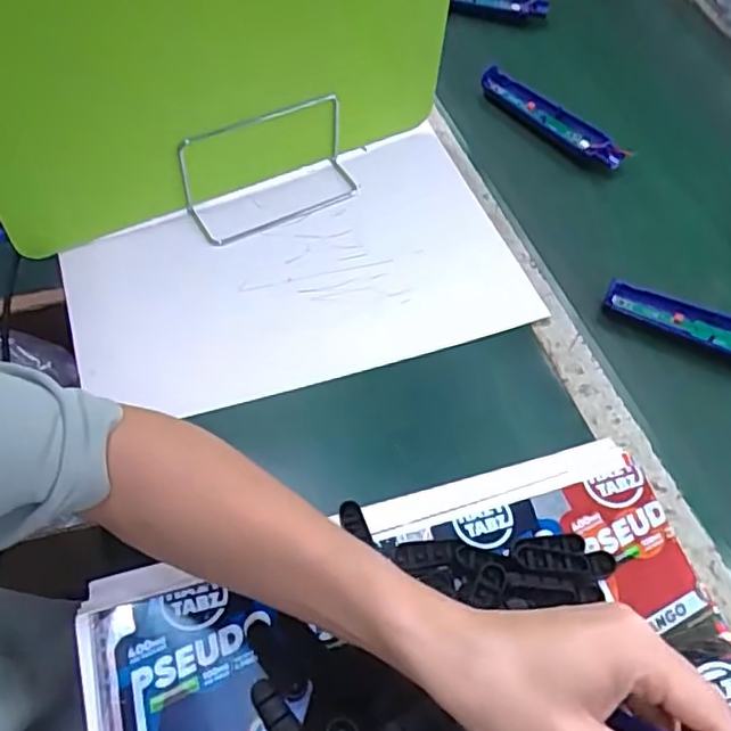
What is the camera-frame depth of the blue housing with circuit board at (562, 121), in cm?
71.7
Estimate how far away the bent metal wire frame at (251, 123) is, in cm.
60.2
